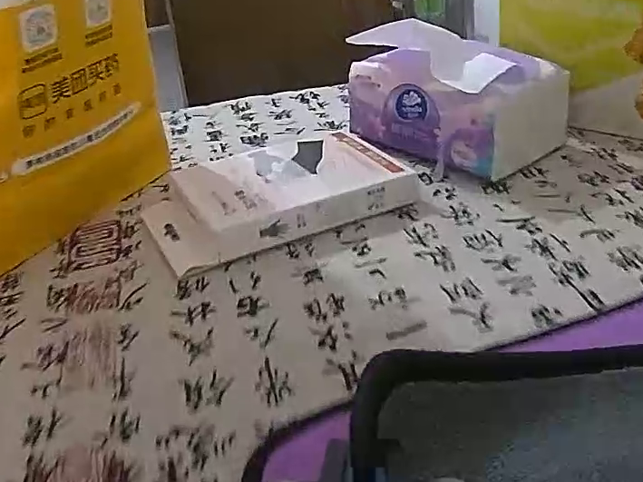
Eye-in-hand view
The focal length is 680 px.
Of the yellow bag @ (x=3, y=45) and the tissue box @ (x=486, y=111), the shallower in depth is the yellow bag.
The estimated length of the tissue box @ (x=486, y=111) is 6.4 inches.
